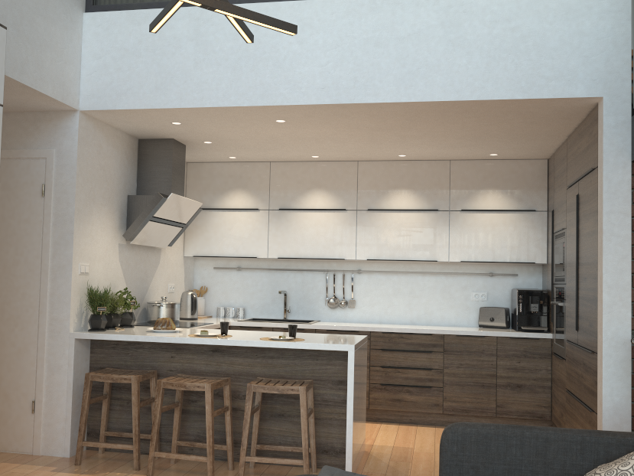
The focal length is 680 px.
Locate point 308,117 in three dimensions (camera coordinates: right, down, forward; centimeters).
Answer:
(-6, -85, 480)

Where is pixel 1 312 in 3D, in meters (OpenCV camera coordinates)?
(-2.23, 0.53, 4.74)

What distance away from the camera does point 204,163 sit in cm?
675

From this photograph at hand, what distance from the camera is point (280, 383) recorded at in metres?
4.30

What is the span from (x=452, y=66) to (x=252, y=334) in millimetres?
2277

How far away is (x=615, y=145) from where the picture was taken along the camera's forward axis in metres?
4.10

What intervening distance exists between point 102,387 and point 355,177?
301 centimetres

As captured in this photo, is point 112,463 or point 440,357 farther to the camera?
point 440,357

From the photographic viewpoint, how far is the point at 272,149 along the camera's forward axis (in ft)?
19.8

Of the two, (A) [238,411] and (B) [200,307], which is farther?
(B) [200,307]

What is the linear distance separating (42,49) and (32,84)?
268 millimetres

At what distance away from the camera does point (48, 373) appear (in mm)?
4653

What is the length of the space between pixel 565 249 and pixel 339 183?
2.19m

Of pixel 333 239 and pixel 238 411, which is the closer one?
pixel 238 411

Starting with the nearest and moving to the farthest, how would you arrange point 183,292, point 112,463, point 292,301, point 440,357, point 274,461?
point 274,461 < point 112,463 < point 440,357 < point 183,292 < point 292,301

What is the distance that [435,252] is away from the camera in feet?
20.7

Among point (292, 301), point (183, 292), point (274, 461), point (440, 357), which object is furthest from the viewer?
point (292, 301)

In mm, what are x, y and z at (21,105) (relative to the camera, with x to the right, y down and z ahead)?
(-2042, -910, 4646)

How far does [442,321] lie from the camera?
6.56 m

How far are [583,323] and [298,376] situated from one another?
1.94 metres

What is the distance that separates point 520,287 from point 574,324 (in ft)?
5.21

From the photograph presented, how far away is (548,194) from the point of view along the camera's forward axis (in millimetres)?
6126

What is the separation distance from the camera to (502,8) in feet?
14.0
